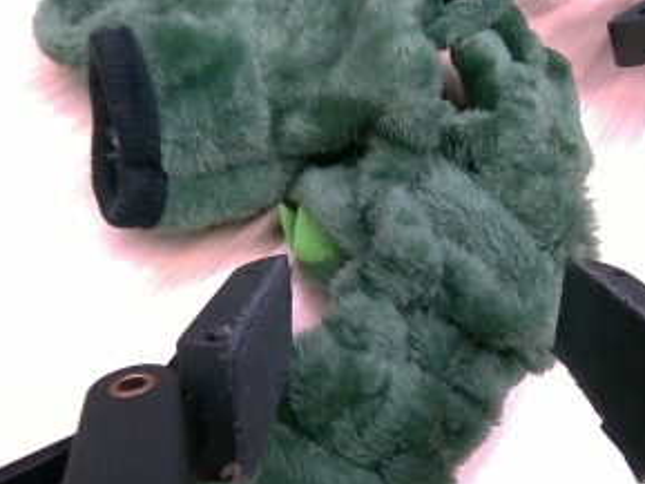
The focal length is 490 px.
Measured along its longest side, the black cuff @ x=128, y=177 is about 0.05 metres.
